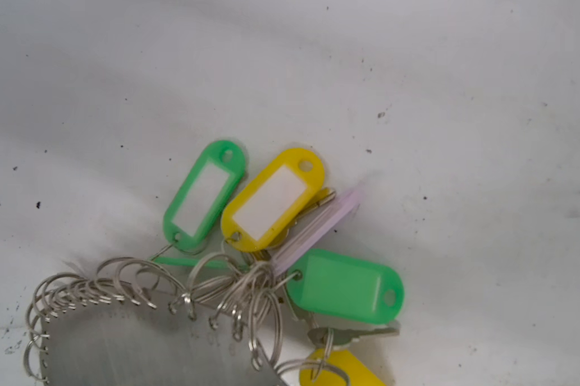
### Sliding a ruler held flat across the picture from its bottom edge upward, which of the green tag @ [341, 286] or the yellow-tagged key @ [259, 214] does the ruler reach first?
The green tag.

### Trimming the image upward from its lower edge, which of the yellow-tagged key @ [259, 214] or the green tag @ [341, 286] is the first to be trimmed off?
The green tag.

